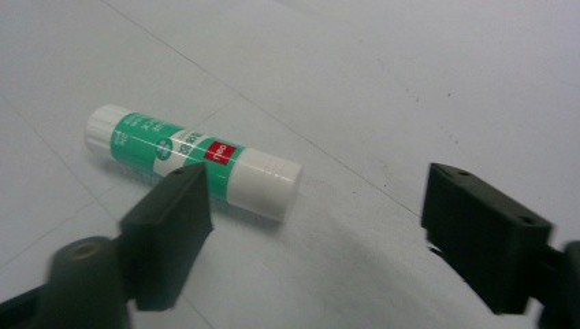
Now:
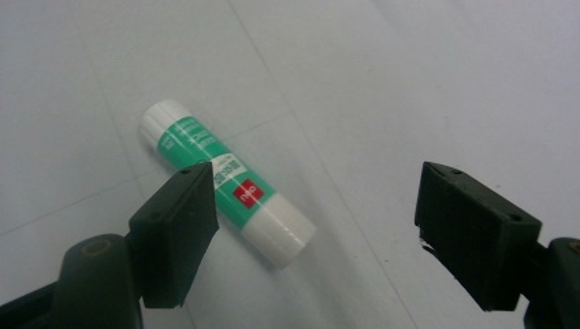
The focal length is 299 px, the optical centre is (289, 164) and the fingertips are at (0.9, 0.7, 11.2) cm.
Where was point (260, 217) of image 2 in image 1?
[240, 170]
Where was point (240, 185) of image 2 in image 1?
[207, 151]
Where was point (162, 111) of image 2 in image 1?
[105, 112]
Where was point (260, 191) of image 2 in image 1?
[231, 147]
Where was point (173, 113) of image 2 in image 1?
[116, 111]
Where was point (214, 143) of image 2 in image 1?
[167, 125]
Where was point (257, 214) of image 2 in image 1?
[235, 168]
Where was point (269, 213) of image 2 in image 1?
[246, 164]
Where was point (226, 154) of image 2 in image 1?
[184, 129]
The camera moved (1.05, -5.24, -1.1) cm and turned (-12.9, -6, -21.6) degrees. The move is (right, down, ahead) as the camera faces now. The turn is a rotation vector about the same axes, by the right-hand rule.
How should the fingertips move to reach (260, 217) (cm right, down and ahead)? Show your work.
Same point in image 1: (240, 170)
Lens distortion: small
With the camera's turn undone = (240, 170) rotated by (12.9, 6, 21.6) degrees = (284, 91)
Parallax in y = 91 - 217 = -126 px
Pixels from centre = 91 - 164 = -73 px
Depth = (focal length * move down - pixels from centre * move ahead) / parallax = (299 * (-5.24) - (-73) * (-1.1)) / (-126) = (-1566.76 - 80.3) / (-126) = -1647.06 / (-126) = 13.1 cm
Right of the camera = (x - centre x) * depth / focal length = (260 - 289) * 13.1 / 299 = -1.3 cm
Down from the camera = (y - centre y) * depth / focal length = (217 - 164) * 13.1 / 299 = 2.3 cm
From the fingertips = (right, down, depth) - fingertips = (-1.3, 2.3, 13.1) - (0.9, 0.7, 11.2) = (-2.2, 1.6, 1.9) cm
Between the fingers? no
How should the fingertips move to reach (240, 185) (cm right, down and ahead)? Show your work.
Same point in image 1: (207, 151)
Lens distortion: small
With the camera's turn undone = (207, 151) rotated by (12.9, 6, 21.6) degrees = (260, 60)
Parallax in y = 60 - 185 = -125 px
Pixels from centre = 60 - 164 = -104 px
Depth = (focal length * move down - pixels from centre * move ahead) / parallax = (299 * (-5.24) - (-104) * (-1.1)) / (-125) = (-1566.76 - 114.4) / (-125) = -1681.16 / (-125) = 13.4 cm
Right of the camera = (x - centre x) * depth / focal length = (240 - 289) * 13.4 / 299 = -2.2 cm
Down from the camera = (y - centre y) * depth / focal length = (185 - 164) * 13.4 / 299 = 0.9 cm
From the fingertips = (right, down, depth) - fingertips = (-2.2, 0.9, 13.4) - (0.9, 0.7, 11.2) = (-3.1, 0.2, 2.2) cm
Between the fingers? no
